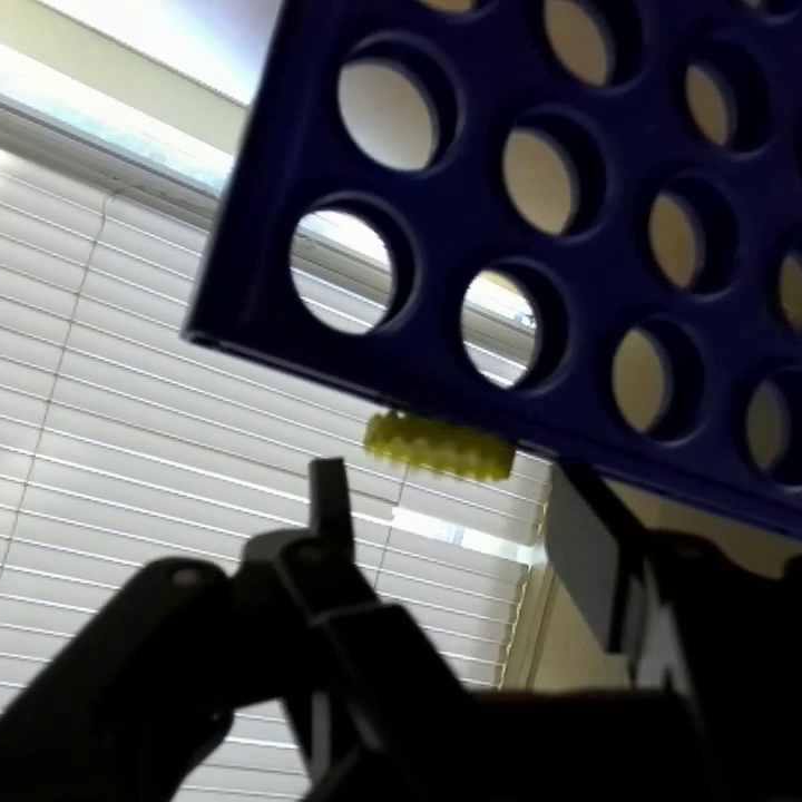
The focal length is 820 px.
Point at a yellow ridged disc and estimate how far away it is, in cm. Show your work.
Position in the image: (439, 447)
Endpoints: (366, 430), (512, 463)
Span in the image = sqrt((512 - 366)^2 + (463 - 430)^2) = 150 px
True span ≈ 2.9 cm
Depth = focal length * true span / span in the image = 820 * 2.9 / 150 = 15.9 cm
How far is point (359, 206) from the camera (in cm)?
15.3
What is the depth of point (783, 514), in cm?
17.4
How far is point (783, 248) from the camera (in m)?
0.174
